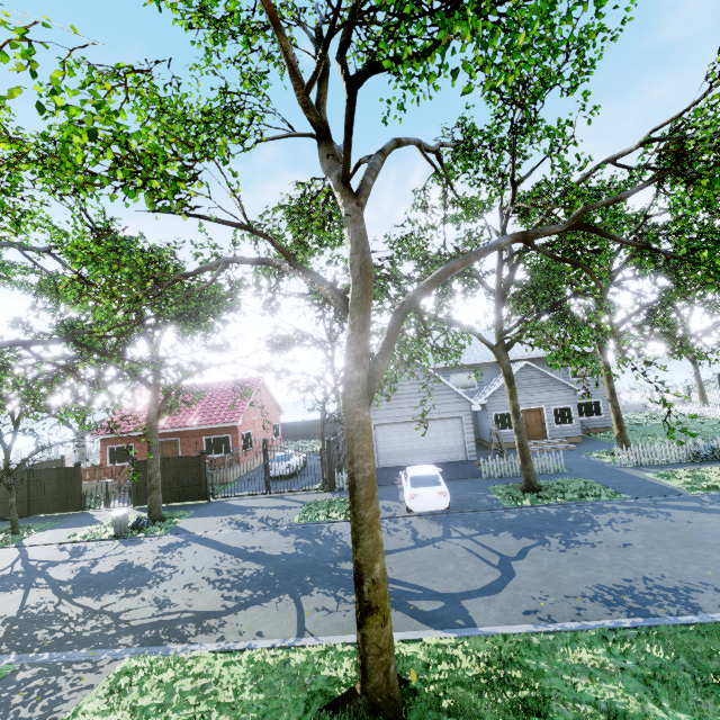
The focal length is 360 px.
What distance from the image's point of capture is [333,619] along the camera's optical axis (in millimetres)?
7988

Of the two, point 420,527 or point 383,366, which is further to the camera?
point 420,527

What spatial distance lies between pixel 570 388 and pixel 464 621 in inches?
843

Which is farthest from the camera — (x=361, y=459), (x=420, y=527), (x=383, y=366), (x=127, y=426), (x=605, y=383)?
(x=127, y=426)

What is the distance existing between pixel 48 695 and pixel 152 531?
9065 mm

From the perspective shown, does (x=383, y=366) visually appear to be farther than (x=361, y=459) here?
Yes

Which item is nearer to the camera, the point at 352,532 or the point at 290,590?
the point at 352,532

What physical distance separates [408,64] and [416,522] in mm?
13186

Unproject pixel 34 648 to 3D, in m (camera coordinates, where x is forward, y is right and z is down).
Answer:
(8.03, -7.27, 6.44)

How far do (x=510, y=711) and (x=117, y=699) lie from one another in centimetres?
644

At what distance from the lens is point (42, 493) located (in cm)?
1955

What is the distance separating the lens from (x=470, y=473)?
61.1ft

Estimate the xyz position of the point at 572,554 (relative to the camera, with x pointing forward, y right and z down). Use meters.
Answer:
(9.80, 5.78, 5.29)

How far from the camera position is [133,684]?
6578 mm

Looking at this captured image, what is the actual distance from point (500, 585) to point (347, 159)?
9882mm

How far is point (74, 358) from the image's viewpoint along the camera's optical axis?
17.9m

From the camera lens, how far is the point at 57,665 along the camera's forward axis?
290 inches

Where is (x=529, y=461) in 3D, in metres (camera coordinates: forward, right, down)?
(15.21, 7.15, 4.30)

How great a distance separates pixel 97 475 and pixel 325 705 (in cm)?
2410

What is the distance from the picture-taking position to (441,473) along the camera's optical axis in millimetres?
18891

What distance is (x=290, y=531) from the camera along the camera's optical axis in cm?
1370

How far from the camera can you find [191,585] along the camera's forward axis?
10.2m

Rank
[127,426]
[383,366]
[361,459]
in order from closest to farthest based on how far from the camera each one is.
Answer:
1. [361,459]
2. [383,366]
3. [127,426]
